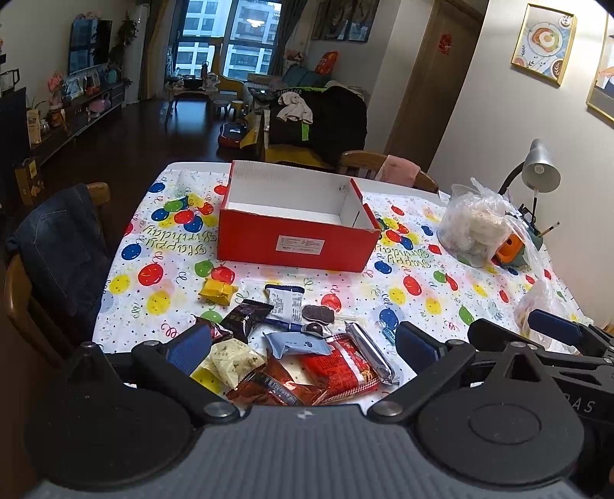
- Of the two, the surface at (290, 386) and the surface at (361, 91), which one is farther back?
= surface at (361, 91)
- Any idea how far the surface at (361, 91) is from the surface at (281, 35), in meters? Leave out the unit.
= 2.88
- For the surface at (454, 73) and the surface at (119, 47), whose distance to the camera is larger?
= surface at (119, 47)
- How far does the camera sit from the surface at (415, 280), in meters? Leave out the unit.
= 0.59
